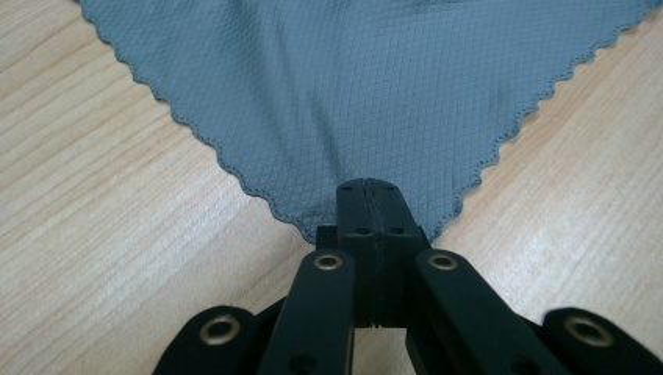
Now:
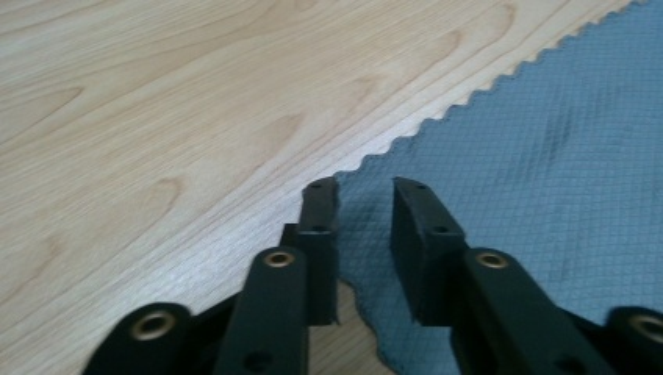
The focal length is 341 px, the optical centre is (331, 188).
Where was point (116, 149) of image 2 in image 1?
out of view
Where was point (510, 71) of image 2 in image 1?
out of view
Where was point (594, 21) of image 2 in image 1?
out of view
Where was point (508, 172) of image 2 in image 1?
out of view
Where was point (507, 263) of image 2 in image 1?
on the gripper
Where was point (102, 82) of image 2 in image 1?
out of view
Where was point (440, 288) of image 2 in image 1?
on the gripper
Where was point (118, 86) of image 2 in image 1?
out of view
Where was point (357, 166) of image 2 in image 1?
out of view
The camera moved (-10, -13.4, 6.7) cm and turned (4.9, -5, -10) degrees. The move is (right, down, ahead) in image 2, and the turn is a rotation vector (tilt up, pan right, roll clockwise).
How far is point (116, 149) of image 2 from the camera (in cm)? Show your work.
In image 1: out of view, so can't triangulate
Depth by eye ≈ 12.7 cm
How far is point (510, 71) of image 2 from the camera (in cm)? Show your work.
In image 1: out of view, so can't triangulate
Depth by eye ≈ 14.3 cm
